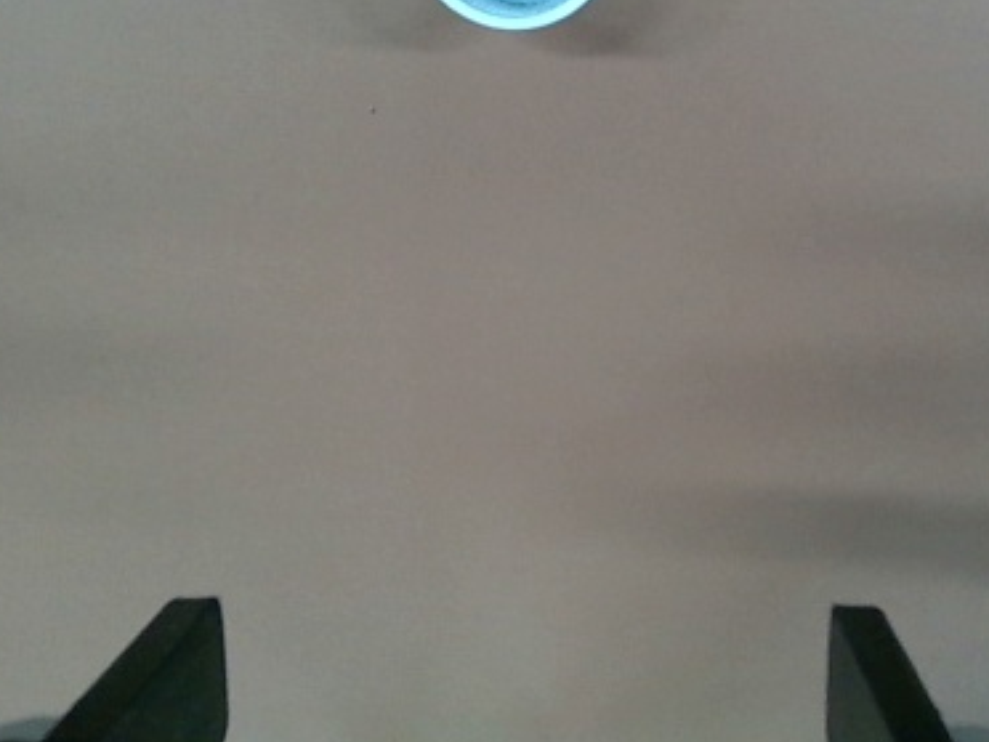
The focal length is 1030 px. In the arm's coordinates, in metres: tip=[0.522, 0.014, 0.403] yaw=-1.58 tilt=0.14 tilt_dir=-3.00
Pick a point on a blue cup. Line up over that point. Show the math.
Blue cup: pixel (514, 11)
Spot straight below the gripper: (560, 177)
Gap right in the image ≈ -0.019 m
Gap up in the image ≈ 0.089 m
Image right, in the arm's axes = (cos(yaw), sin(yaw)) = (cos(-1.58), sin(-1.58)) = (-0.009, -1.000)
Image up, in the arm's axes = (-sin(yaw), cos(yaw)) = (1.000, -0.009)
Move = gap right × image right + gap up × image up = -0.019 × (-0.009, -1.000) + 0.089 × (1.000, -0.009) = (0.089, 0.018) m
Goal = tip + move = (0.522, 0.014) + (0.089, 0.018) = (0.611, 0.032) m
Distance to move = √(0.089² + 0.018²) = 0.091 m
Lined up already (within 0.02 m)? 0.091 ≥ 0.02, so no
